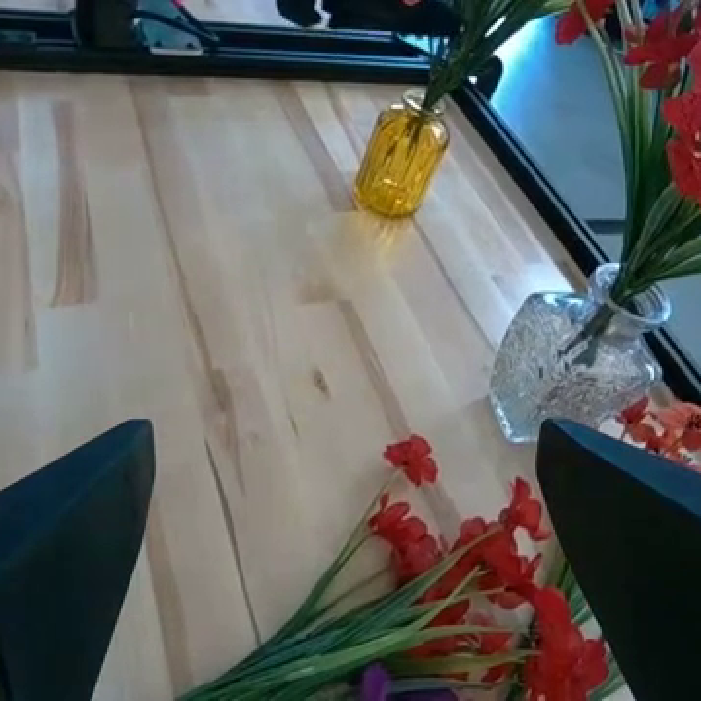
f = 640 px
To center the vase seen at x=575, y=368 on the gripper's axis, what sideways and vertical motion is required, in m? 0.145 metres to the right, 0.084 metres down
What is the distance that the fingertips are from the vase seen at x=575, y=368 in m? 0.291 metres
